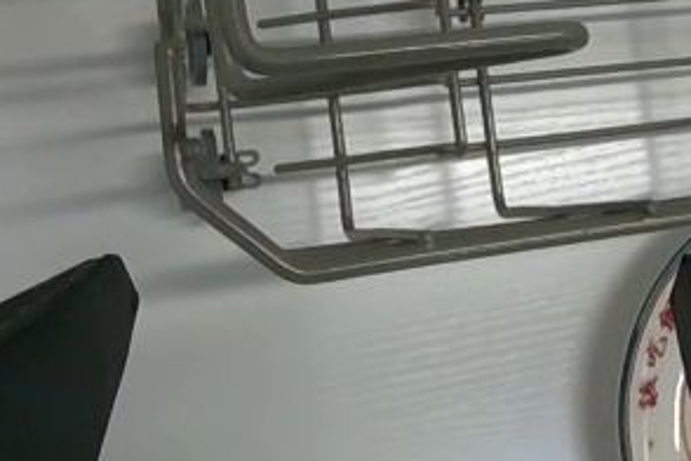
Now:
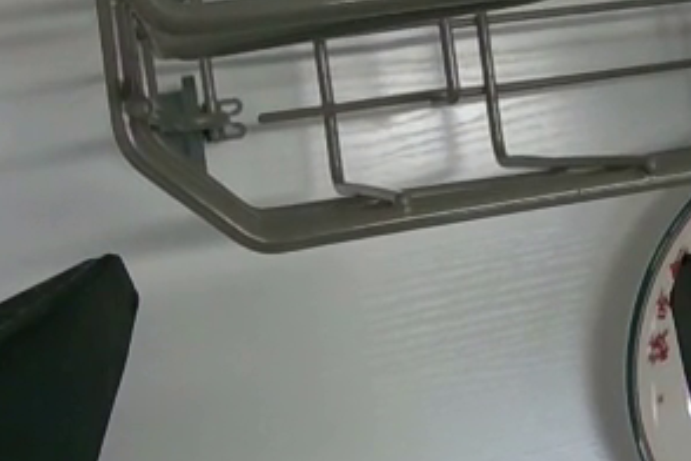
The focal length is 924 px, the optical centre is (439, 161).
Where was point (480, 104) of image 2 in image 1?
[480, 160]
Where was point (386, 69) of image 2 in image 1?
[391, 126]
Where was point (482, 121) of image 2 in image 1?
[482, 175]
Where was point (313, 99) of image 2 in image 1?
[324, 152]
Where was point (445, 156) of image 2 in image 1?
[446, 208]
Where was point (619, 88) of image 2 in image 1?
[609, 146]
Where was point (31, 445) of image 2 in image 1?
on the gripper
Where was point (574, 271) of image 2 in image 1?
[568, 320]
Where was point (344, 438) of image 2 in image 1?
out of view
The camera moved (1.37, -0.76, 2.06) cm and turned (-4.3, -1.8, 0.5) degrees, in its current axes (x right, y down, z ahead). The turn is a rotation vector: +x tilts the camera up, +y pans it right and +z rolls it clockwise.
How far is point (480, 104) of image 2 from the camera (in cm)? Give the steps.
Match in image 1: (480, 160)
Lens distortion: small
Corrected for the turn = (480, 160) rotated by (4.3, 1.8, -0.5) degrees = (509, 90)
Shift in x = 509 − 480 = 29 px
Pixels from centre = 509 − 439 = 70 px
Depth = (focal length × move right − pixels from centre × move ahead) / shift = (924 × 1.37 − 70 × 2.06) / 29 = (1265.88 − 144.2) / 29 = 1121.68 / 29 = 38.7 cm
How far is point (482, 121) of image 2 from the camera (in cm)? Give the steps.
Match in image 1: (482, 175)
Lens distortion: small
Corrected for the turn = (482, 175) rotated by (4.3, 1.8, -0.5) degrees = (511, 105)
Shift in x = 511 − 482 = 29 px
Pixels from centre = 511 − 439 = 72 px
Depth = (focal length × move right − pixels from centre × move ahead) / shift = (924 × 1.37 − 72 × 2.06) / 29 = (1265.88 − 148.32) / 29 = 1117.56 / 29 = 38.5 cm
